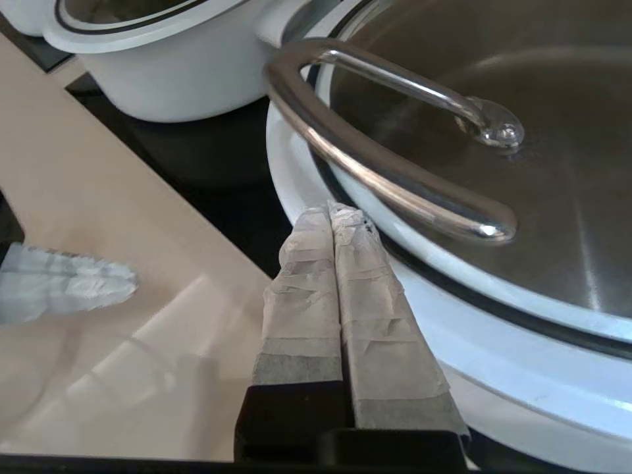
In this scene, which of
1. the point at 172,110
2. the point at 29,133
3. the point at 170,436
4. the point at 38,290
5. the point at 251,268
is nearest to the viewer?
the point at 38,290

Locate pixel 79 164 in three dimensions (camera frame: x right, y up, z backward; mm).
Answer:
(-283, 87, -488)

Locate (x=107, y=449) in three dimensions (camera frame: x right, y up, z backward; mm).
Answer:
(-147, -150, -286)

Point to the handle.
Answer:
(388, 172)

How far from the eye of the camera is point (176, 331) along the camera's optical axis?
0.327 meters

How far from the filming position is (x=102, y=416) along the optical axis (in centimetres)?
30.3

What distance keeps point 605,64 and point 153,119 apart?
443 millimetres

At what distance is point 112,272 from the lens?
22.5 centimetres

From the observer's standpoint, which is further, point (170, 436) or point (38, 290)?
point (170, 436)

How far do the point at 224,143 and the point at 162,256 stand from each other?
14.5 cm

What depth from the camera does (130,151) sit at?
18.72 inches

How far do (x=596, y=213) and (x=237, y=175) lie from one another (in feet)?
0.971

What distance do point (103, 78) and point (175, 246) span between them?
0.224 m

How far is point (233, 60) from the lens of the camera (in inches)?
16.40

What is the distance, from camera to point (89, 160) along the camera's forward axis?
487 mm

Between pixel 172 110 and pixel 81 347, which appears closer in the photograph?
pixel 81 347

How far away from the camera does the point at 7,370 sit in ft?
1.140

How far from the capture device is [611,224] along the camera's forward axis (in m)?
0.276
